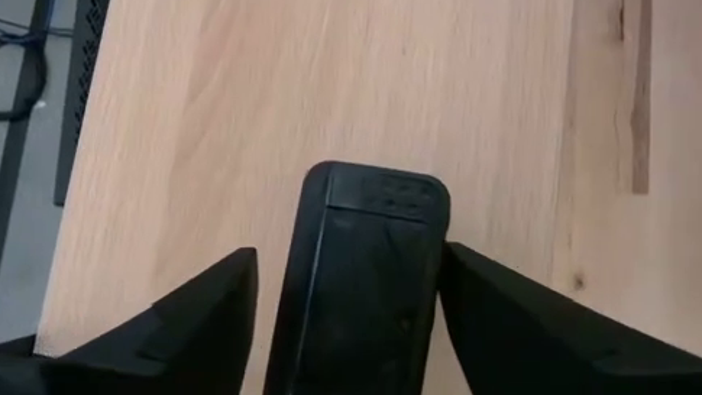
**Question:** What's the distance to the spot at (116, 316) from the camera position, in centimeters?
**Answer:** 18.3 cm

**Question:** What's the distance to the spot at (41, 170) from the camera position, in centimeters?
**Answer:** 128.3 cm

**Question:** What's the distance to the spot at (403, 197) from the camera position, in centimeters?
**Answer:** 9.9 cm

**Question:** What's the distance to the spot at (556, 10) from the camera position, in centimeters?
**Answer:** 18.0 cm

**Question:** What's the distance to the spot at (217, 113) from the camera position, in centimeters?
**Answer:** 19.0 cm

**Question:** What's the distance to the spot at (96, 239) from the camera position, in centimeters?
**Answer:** 18.9 cm

